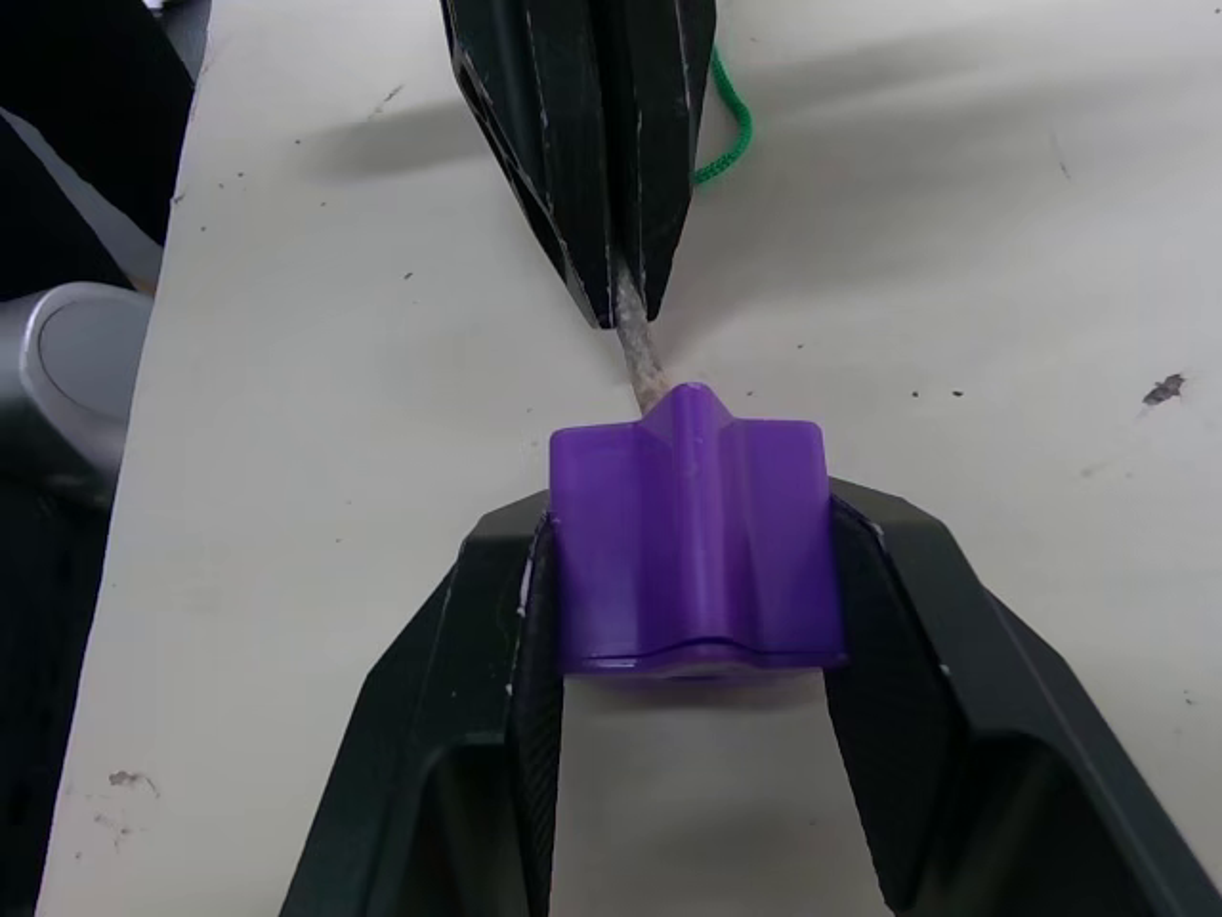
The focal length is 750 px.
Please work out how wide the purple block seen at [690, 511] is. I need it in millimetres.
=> Roughly 30 mm
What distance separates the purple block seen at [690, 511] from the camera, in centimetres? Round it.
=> Roughly 7 cm
